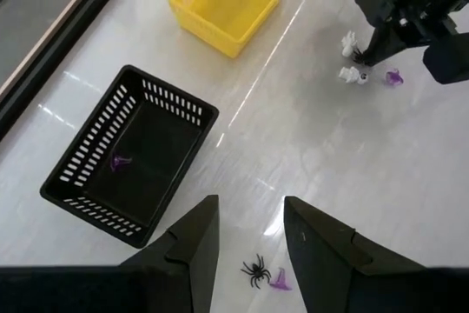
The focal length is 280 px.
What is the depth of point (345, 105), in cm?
35.6
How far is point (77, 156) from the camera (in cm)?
27.9
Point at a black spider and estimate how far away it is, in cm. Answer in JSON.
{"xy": [256, 272], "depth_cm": 30.5}
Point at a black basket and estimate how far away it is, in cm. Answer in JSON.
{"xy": [112, 183], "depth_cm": 31.3}
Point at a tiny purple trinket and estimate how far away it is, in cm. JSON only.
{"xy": [280, 283], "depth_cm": 30.3}
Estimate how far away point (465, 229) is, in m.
0.330
